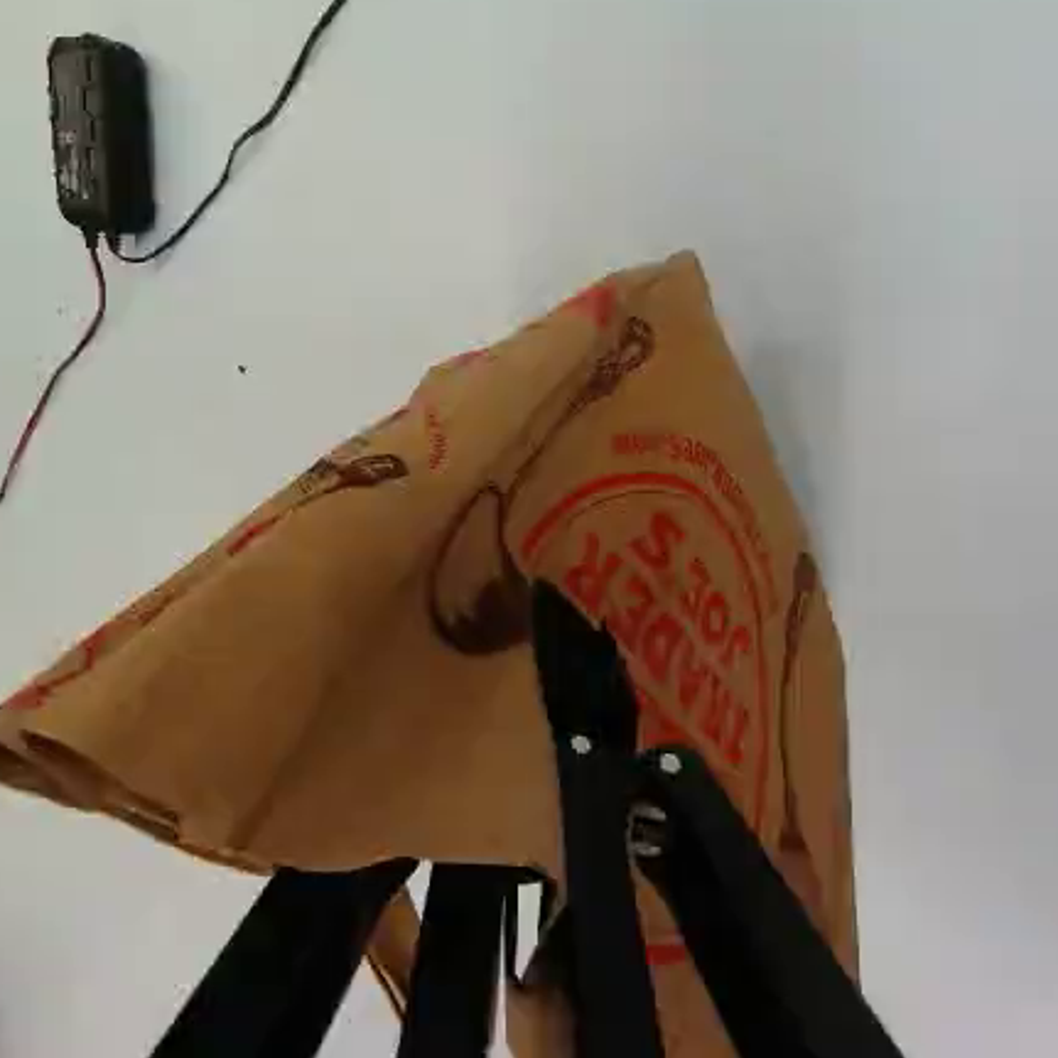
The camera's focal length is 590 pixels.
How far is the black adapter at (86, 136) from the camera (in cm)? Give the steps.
Real span ≈ 9.4 cm
Edges: (52, 139), (150, 131)
Span in pixels = √((150 - 52)² + (139 - 131)²) = 98 px
Depth = focal length · real span / span in pixels = 590 · 9.4 / 98 = 56.6 cm
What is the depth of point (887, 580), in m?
0.435
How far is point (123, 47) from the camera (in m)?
0.570
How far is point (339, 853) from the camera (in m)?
0.101
